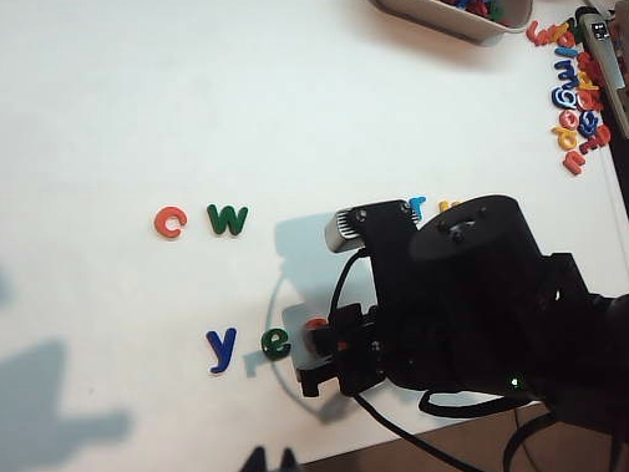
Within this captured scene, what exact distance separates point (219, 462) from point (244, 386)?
0.187 ft

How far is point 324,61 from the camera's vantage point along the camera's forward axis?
536 mm

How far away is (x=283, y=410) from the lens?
0.448m

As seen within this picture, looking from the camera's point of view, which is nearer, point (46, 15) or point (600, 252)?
point (46, 15)

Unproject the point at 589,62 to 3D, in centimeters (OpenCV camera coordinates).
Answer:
(33.3, -20.9, 68.3)

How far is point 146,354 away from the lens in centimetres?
41.7

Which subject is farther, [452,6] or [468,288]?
[452,6]

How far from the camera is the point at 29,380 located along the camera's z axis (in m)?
0.385

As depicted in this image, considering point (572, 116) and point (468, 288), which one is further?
point (572, 116)

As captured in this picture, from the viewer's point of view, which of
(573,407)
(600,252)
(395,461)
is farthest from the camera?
(395,461)

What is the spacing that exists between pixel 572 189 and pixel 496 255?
42.1 cm

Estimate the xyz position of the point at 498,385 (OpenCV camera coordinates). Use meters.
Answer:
(0.100, 0.081, 0.306)

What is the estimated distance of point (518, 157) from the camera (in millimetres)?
611

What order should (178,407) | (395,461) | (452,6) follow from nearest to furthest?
(178,407) → (452,6) → (395,461)

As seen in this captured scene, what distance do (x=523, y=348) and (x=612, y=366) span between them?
0.142 feet

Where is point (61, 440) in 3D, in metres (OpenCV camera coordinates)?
(-0.170, 0.138, 0.385)

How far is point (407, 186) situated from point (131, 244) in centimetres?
26.1

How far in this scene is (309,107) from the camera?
51.8cm

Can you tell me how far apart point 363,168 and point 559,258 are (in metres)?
0.265

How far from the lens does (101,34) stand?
455 millimetres

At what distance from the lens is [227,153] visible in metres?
0.476

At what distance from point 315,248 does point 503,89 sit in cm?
30.1

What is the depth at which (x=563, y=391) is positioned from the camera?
0.865 feet
